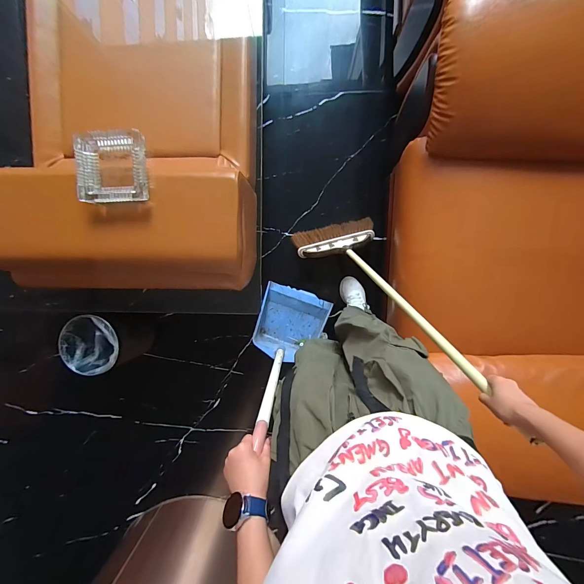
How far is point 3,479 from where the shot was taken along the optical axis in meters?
1.29

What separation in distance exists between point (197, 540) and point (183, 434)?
1.289ft

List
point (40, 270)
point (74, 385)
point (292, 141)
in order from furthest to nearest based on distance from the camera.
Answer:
1. point (74, 385)
2. point (292, 141)
3. point (40, 270)

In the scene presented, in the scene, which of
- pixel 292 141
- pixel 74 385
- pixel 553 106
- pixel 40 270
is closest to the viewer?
pixel 553 106

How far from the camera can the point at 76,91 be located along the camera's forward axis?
3.302 feet

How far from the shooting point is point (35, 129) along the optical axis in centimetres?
97.0

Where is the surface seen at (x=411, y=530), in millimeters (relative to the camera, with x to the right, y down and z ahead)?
(90, 180, 227)

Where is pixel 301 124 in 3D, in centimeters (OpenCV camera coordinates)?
(3.9, -68.5, 123.1)

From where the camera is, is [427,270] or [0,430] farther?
[0,430]

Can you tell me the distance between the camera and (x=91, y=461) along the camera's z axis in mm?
1388

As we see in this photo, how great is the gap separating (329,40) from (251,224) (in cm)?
78.9

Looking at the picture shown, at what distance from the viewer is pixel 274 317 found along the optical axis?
3.914 feet

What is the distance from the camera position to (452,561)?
19.5 centimetres

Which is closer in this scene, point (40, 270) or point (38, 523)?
point (40, 270)

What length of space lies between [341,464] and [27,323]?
1558 mm

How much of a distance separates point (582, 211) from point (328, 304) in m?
0.78

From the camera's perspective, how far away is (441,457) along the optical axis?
33.8cm

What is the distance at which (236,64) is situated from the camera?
0.98m

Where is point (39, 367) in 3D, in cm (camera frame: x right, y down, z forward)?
(-118.3, 35.4, 141.3)

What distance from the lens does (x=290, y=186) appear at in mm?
1260

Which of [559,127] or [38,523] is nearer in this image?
[559,127]

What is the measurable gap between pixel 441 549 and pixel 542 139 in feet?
3.23

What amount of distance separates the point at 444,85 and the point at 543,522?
5.449ft
